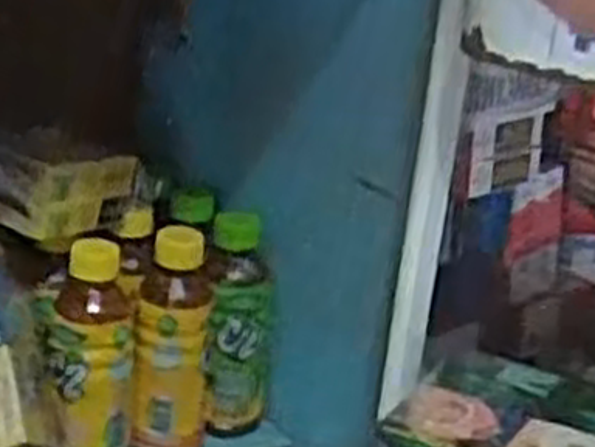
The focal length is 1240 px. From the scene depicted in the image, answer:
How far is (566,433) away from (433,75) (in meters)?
0.194

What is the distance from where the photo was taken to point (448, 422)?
0.616 metres

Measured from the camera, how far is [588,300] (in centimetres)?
89.6

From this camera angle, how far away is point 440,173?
72.0 centimetres

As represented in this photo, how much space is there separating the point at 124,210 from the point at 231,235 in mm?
74

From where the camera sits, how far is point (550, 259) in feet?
2.842

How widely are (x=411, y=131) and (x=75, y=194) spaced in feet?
0.668

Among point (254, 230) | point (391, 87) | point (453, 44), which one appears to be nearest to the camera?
point (453, 44)

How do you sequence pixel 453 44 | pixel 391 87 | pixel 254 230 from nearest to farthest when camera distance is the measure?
1. pixel 453 44
2. pixel 391 87
3. pixel 254 230

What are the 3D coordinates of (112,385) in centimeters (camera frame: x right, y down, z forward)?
(-11.5, 10.1, 76.5)

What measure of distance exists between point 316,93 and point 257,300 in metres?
0.154

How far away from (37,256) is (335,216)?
0.191m

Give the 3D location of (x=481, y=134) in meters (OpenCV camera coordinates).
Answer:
(0.105, -0.052, 0.747)

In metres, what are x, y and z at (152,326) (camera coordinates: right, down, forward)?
(-0.092, 0.066, 0.788)

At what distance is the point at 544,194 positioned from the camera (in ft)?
2.715

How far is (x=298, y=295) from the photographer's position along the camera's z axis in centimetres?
83.1

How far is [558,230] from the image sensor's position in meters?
0.859

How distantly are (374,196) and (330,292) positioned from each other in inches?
3.37

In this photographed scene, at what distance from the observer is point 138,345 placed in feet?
2.598

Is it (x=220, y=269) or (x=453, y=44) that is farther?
(x=220, y=269)

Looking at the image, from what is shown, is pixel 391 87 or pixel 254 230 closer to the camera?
pixel 391 87

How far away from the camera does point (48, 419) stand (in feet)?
2.521
